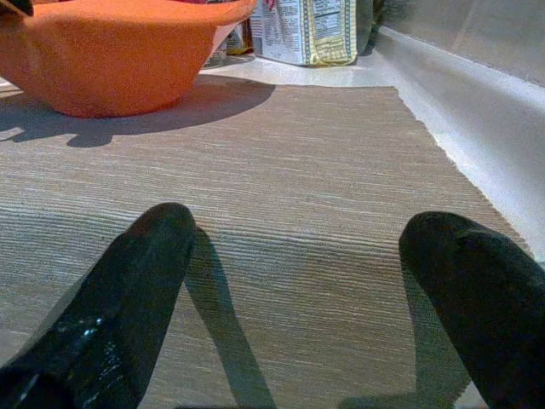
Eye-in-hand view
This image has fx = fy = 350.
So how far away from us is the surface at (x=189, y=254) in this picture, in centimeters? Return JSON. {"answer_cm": 9.7}
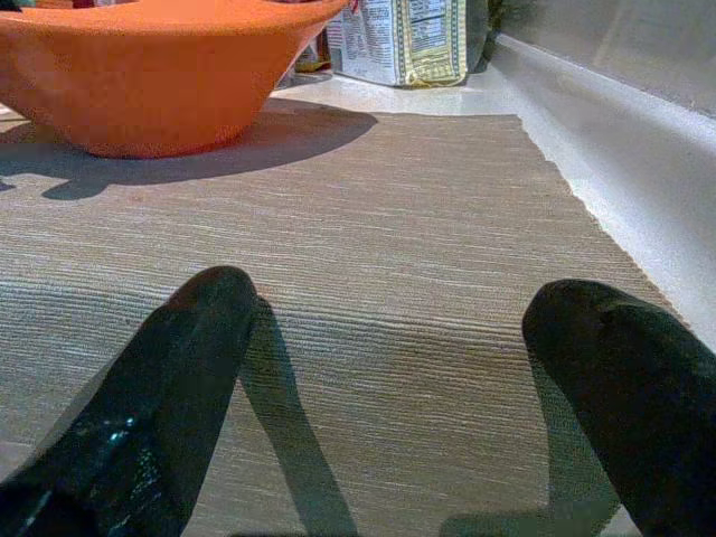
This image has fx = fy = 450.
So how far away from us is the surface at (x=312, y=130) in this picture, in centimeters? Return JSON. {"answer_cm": 26.5}
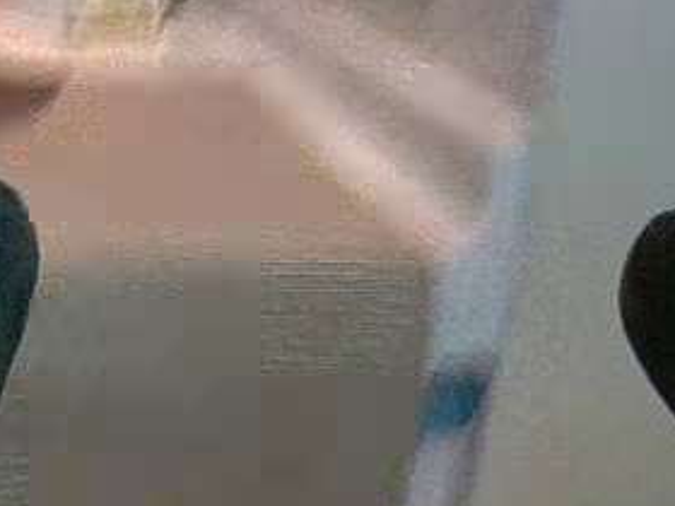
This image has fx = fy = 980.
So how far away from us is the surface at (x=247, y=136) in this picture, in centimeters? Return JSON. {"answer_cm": 36.8}
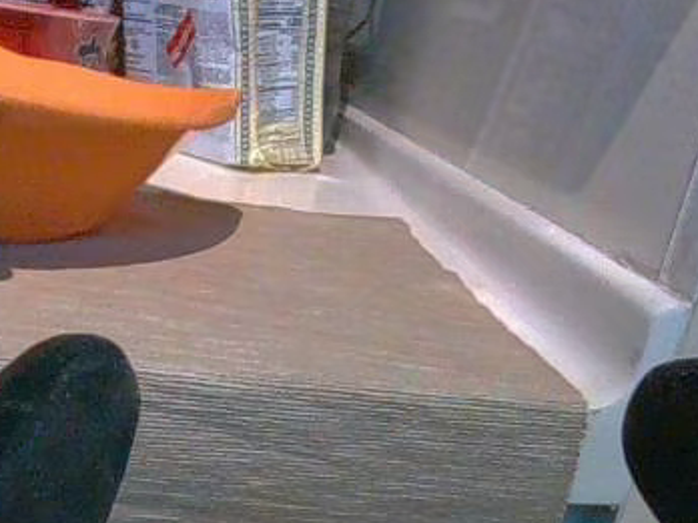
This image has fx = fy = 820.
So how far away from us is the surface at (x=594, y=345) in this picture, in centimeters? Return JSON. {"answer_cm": 27.8}
